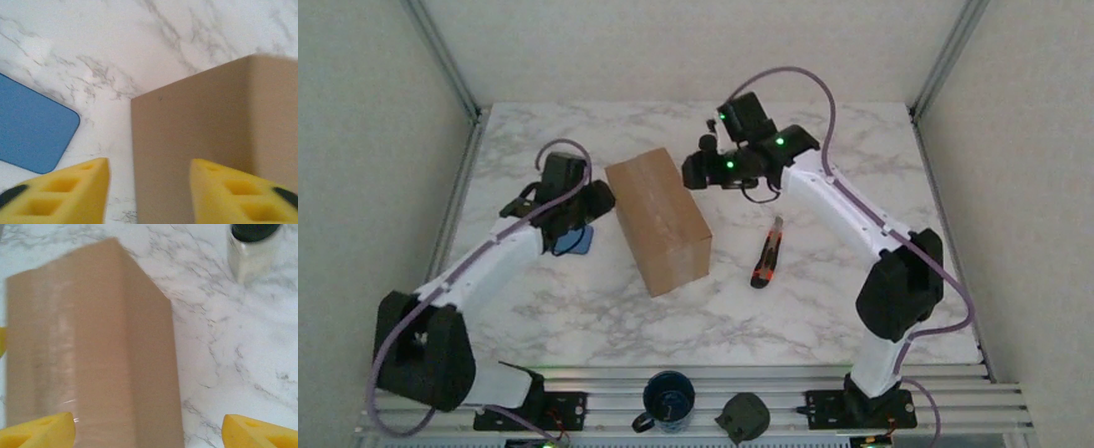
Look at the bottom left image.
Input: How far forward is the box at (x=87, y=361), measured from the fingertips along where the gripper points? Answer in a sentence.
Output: Depth-wise, along the approach, the box at (x=87, y=361) lies in front of the fingers by 0.066m.
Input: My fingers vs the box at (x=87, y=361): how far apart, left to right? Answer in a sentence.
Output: To be in line with the box at (x=87, y=361), the fingertips should slide 0.048m left.
